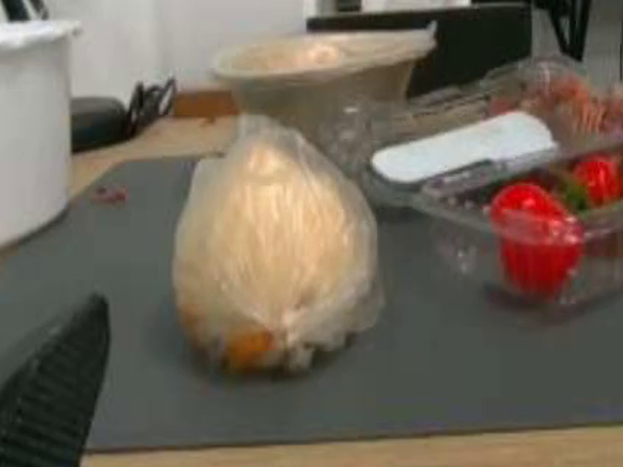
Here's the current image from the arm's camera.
I'd like the distance from the camera to the spot at pixel (x=58, y=111). Use centimeters. Leave out the unit.

44.0

Distance of the spot at pixel (x=460, y=315) from the lens in centimeters? Leave out the unit.

29.7

Judging by depth only, is the spot at pixel (x=173, y=352) nearer to the viewer than the spot at pixel (x=317, y=425)? Reply YES or NO.

NO

What's the distance to the spot at pixel (x=592, y=363) from the camera position in centimeters? Leave out the unit.

25.2

Give me the depth of the spot at pixel (x=408, y=310). Use centimeters. Leave out the unit.

30.4

Given 50 cm, is the spot at pixel (x=258, y=149) nearer the camera than that? Reply YES or NO.

YES

Report the point-to-point distance between the spot at pixel (x=317, y=425) and the spot at pixel (x=58, y=111). Use centimeters. Leave out the unit.

27.8

